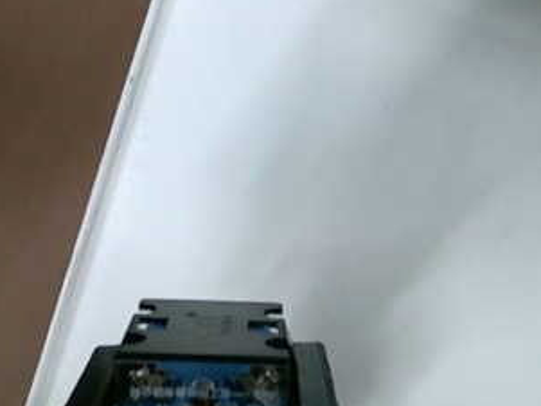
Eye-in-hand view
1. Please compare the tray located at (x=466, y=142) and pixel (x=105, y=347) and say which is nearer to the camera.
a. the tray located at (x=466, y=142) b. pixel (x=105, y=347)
b. pixel (x=105, y=347)
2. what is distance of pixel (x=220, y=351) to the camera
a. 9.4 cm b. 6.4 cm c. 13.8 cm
c. 13.8 cm
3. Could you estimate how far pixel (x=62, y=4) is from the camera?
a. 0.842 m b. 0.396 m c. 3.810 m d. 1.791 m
b. 0.396 m
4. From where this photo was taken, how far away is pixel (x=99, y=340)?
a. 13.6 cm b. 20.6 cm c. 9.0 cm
b. 20.6 cm
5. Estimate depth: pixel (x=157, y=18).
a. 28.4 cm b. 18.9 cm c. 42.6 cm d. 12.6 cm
b. 18.9 cm
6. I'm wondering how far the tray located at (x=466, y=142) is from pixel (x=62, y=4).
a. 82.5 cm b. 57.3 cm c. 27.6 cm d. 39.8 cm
c. 27.6 cm
